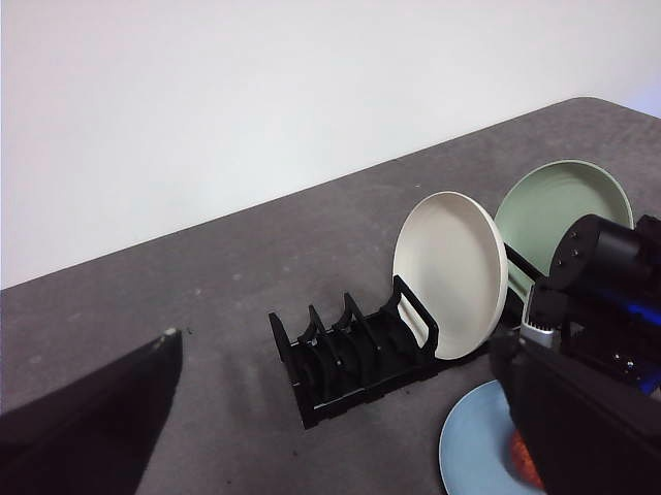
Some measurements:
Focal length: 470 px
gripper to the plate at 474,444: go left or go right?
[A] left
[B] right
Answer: B
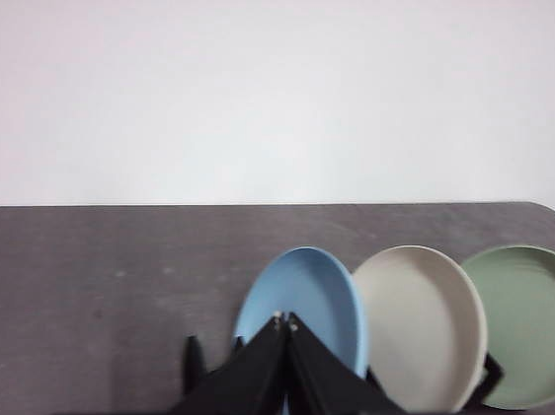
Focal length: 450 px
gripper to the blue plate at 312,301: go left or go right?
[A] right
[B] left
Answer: A
